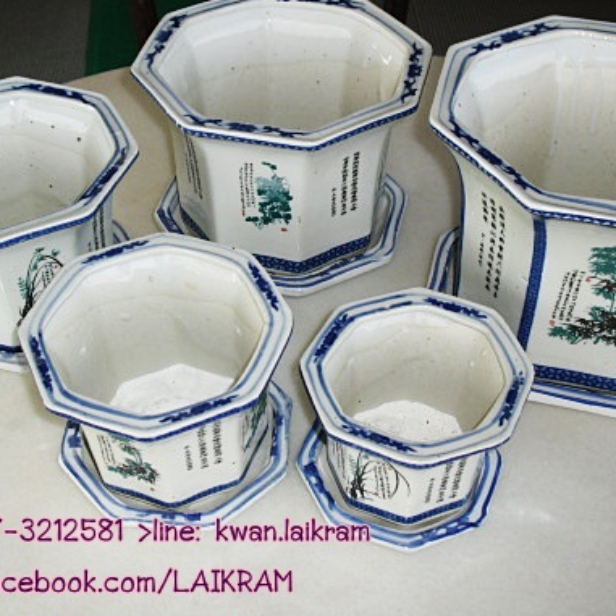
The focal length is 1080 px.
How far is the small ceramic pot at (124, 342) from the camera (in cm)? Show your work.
Edges: (155, 234), (155, 512)
Actual size ~ 21.6 cm
Size in the image = 512 - 234 = 278 px
Distance = focal length * actual size / size in the image = 1080 * 21.6 / 278 = 83.9 cm
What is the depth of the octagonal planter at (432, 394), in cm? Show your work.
Edges: (415, 287), (415, 536)
Actual size ~ 19.9 cm
Size in the image = 536 - 287 = 249 px
Distance = focal length * actual size / size in the image = 1080 * 19.9 / 249 = 86.3 cm
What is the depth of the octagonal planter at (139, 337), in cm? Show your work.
Edges: (155, 234), (155, 512)
Actual size ~ 21.6 cm
Size in the image = 512 - 234 = 278 px
Distance = focal length * actual size / size in the image = 1080 * 21.6 / 278 = 83.9 cm
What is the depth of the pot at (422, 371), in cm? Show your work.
Edges: (416, 287), (416, 525)
Actual size ~ 18.9 cm
Size in the image = 525 - 287 = 238 px
Distance = focal length * actual size / size in the image = 1080 * 18.9 / 238 = 85.8 cm
